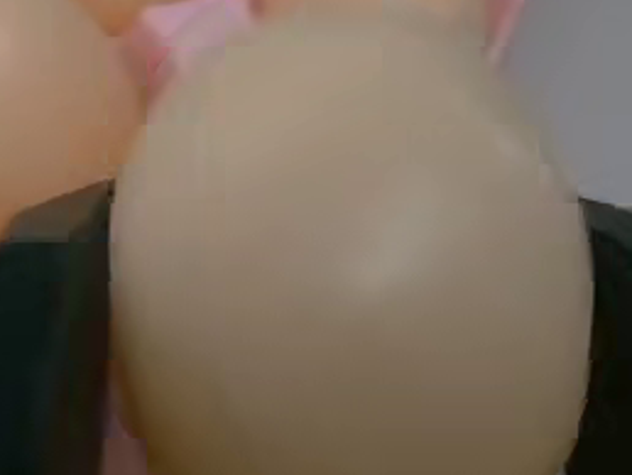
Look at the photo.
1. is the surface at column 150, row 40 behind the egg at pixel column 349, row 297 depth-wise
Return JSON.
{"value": true}
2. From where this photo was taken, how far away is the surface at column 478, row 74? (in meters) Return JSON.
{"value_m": 0.083}
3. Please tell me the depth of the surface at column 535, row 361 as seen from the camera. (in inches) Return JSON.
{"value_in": 3.0}
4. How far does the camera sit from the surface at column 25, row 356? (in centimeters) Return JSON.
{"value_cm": 7.1}
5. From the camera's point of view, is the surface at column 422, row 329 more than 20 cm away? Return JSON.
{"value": false}
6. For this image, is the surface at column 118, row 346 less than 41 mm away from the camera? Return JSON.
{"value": false}
